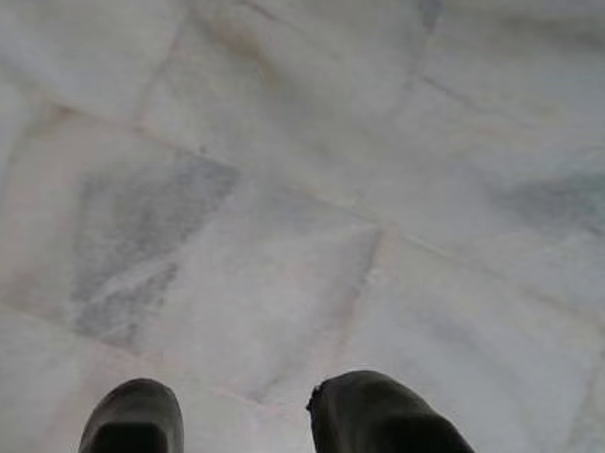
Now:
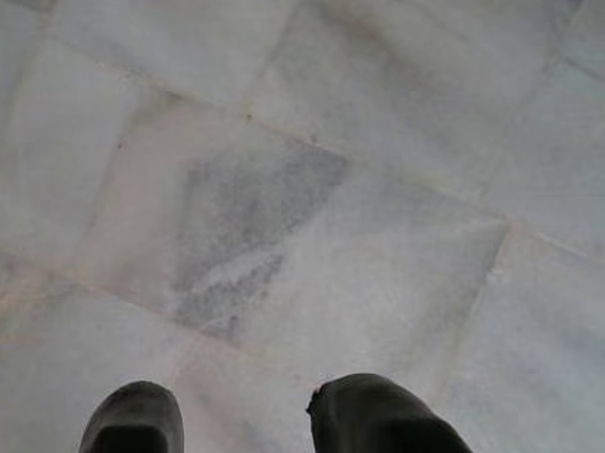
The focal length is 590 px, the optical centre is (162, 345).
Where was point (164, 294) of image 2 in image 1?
[63, 306]
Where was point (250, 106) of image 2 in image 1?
[141, 120]
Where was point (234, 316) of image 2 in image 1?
[133, 324]
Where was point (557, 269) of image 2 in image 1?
[427, 269]
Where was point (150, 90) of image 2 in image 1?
[42, 104]
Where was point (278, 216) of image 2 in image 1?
[172, 226]
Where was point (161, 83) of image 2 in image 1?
[52, 97]
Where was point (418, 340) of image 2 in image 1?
[307, 339]
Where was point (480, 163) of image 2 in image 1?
[356, 172]
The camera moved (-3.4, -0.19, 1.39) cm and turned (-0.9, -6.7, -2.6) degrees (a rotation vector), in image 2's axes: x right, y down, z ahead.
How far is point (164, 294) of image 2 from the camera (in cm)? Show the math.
In image 1: (63, 306)
Lens distortion: small
With the camera's turn undone = (63, 306) rotated by (0.9, 6.7, 2.6) degrees = (135, 294)
Shift in x = 135 - 164 = -29 px
Pixels from centre = 135 - 162 = -27 px
Depth = (focal length * move right - pixels from centre * move ahead) / shift = (590 * (-3.4) - (-27) * 1.39) / (-29) = (-2006 - (-37.53)) / (-29) = -1968.47 / (-29) = 67.9 cm
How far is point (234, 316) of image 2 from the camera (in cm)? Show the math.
In image 1: (133, 324)
Lens distortion: small
With the camera's turn undone = (133, 324) rotated by (0.9, 6.7, 2.6) degrees = (203, 315)
Shift in x = 203 - 234 = -31 px
Pixels from centre = 203 - 162 = 41 px
Depth = (focal length * move right - pixels from centre * move ahead) / shift = (590 * (-3.4) - 41 * 1.39) / (-31) = (-2006 - 56.99) / (-31) = -2062.99 / (-31) = 66.5 cm
